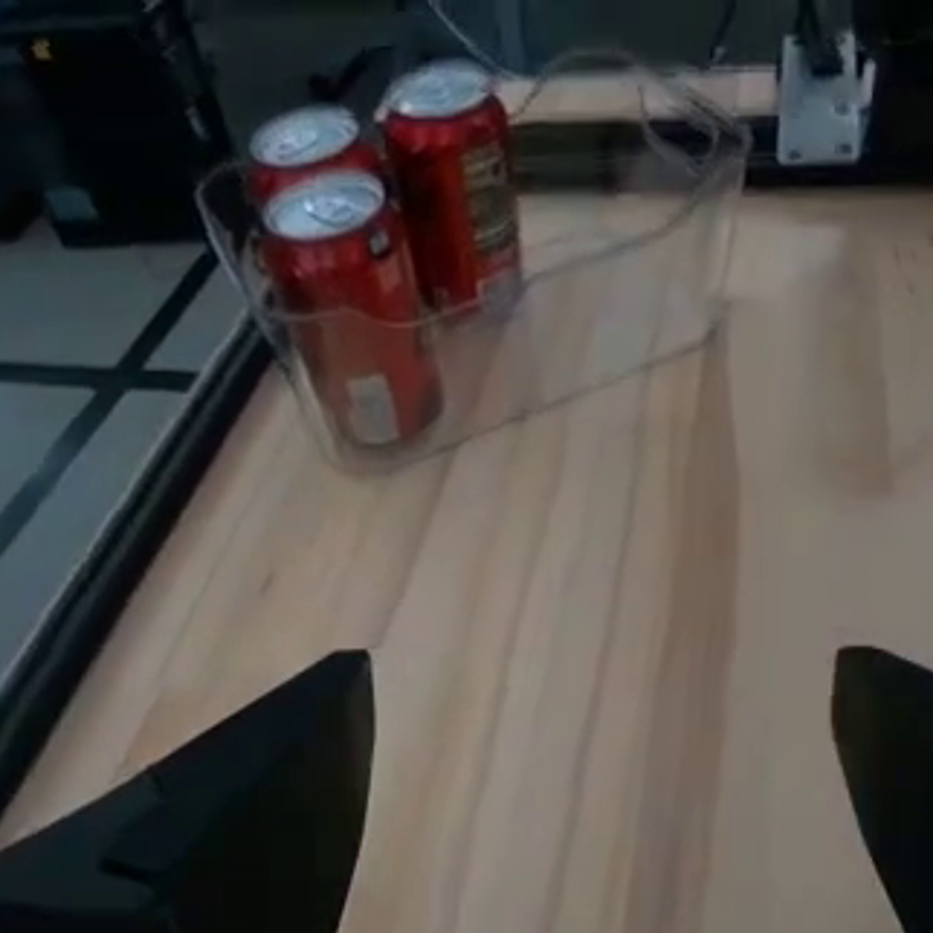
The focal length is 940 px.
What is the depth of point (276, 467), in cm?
49.4
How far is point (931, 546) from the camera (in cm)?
40.2
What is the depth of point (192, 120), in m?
2.348
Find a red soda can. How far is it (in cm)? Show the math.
Location: (311, 143)
Endpoints: (250, 163), (363, 136)
Span in the image = √((363 - 250)² + (163 - 136)²) = 116 px
Physical span ≈ 5.6 cm
Distance = focal length × physical span / span in the image = 940 × 5.6 / 116 = 45.4 cm
